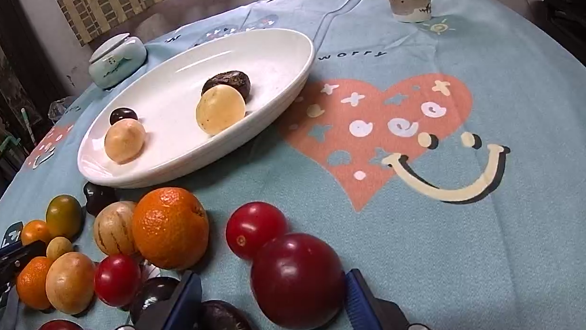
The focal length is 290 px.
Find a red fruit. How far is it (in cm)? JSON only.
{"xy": [296, 271], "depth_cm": 10.1}
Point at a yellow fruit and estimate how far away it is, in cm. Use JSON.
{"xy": [59, 246], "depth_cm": 19.5}
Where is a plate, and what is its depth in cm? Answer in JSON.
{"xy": [275, 57], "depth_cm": 28.3}
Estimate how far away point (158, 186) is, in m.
0.21
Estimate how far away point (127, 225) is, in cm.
16.3
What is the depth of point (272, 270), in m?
0.10
